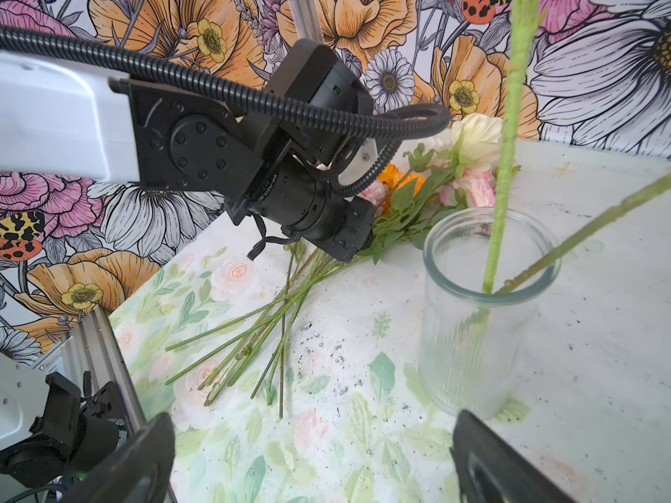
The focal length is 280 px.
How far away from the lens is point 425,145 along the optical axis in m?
0.480

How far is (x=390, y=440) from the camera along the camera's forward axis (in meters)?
0.292

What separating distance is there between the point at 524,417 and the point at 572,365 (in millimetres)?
72

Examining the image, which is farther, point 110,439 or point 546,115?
point 546,115

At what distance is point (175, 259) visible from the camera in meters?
0.581

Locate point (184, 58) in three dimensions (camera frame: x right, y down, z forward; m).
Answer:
(-0.287, -0.340, 0.526)

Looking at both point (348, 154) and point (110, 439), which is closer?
point (348, 154)

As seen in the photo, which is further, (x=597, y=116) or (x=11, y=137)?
(x=597, y=116)

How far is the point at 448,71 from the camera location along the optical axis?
55.6cm

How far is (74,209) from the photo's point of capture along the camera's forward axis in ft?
1.565

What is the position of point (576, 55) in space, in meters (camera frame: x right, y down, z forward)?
(0.328, -0.252, 0.431)

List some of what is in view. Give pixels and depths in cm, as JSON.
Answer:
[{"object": "vase", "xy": [480, 331], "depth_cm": 17.4}, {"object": "tabletop", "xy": [332, 356], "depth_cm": 36.2}]

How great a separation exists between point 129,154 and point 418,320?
1.094 feet

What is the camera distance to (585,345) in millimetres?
305

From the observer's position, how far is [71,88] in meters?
0.136

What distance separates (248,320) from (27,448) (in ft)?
0.854

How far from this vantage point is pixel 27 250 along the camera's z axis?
0.448m

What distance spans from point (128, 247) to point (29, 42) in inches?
21.05
